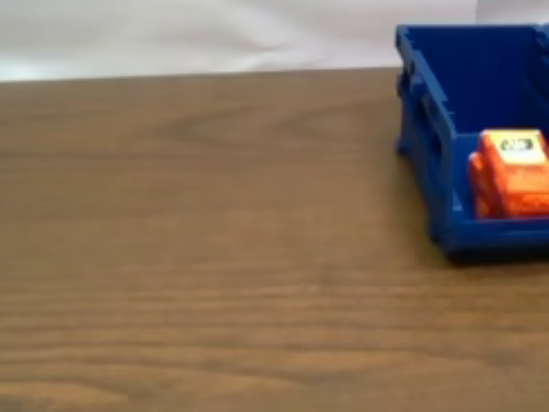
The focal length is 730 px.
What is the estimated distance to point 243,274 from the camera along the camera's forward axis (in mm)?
392

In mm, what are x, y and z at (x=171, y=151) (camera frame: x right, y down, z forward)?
(-69, -38, 504)

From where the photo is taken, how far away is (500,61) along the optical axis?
0.480m

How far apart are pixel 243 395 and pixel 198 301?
0.067 meters

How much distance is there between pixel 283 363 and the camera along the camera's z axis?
337 millimetres

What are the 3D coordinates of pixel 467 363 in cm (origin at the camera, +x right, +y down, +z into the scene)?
(8.9, 7.3, 33.0)

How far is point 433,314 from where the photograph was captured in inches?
14.13

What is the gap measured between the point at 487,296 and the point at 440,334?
0.039 m

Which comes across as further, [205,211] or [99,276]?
[205,211]

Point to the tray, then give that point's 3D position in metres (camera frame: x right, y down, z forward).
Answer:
[523, 225], at (0.129, 0.010, 0.367)

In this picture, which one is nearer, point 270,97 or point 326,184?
point 326,184

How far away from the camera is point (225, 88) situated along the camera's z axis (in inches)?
23.14

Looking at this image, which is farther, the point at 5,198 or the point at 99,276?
the point at 5,198

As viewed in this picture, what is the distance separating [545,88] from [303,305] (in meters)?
0.215

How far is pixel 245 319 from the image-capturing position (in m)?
0.363

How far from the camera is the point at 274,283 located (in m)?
0.384

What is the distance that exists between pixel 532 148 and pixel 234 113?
0.236 meters

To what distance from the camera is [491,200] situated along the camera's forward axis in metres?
0.388
